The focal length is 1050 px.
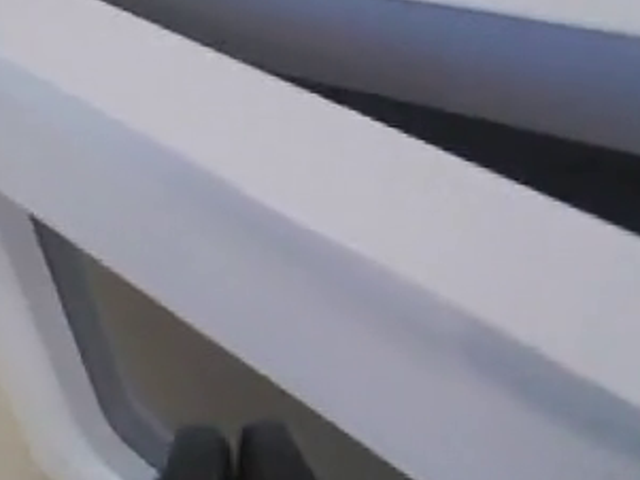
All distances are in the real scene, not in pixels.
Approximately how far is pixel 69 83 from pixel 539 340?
4.31 inches

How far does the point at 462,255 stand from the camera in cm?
15.7

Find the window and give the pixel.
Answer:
[169,351]

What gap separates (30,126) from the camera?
22.4 centimetres

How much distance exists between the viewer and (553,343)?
0.468 feet

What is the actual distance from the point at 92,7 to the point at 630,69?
0.371 ft

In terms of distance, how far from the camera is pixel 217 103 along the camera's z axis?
194mm

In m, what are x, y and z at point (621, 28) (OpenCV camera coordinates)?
(0.058, -0.041, 0.209)

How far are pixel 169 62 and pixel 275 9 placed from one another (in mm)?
50

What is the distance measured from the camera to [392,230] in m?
0.163

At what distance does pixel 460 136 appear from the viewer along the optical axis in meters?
0.249

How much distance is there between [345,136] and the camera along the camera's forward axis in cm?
18.1

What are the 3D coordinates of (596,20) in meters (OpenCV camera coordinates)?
(0.054, -0.043, 0.212)

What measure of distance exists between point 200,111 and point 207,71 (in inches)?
0.51

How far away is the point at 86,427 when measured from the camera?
360mm
